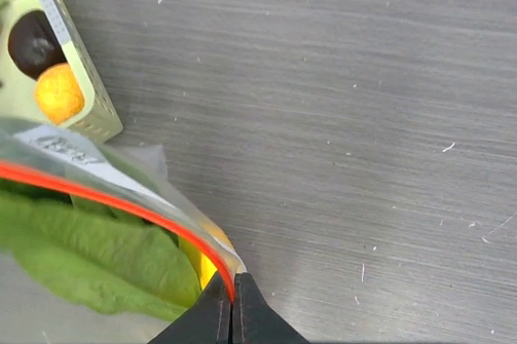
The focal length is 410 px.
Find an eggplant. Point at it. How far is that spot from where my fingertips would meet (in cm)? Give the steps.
Where the fingertips would meet: pixel (232, 280), depth ≈ 14.9 cm
Eggplant: pixel (34, 47), depth ≈ 37.4 cm
Forward = object depth - fingertip depth = 37.4 - 14.9 = 22.5 cm
Right of the fingertips ≈ -18.8 cm
Down from the fingertips ≈ -19.0 cm
Distance = √(forward² + right² + down²) = √(22.5² + (-18.8)² + (-19.0)²) = 34.9 cm
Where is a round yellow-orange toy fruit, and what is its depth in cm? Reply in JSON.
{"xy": [60, 98], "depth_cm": 36.3}
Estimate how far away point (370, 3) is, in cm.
37.5
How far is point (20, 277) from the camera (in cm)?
43.3
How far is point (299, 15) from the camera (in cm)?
38.6
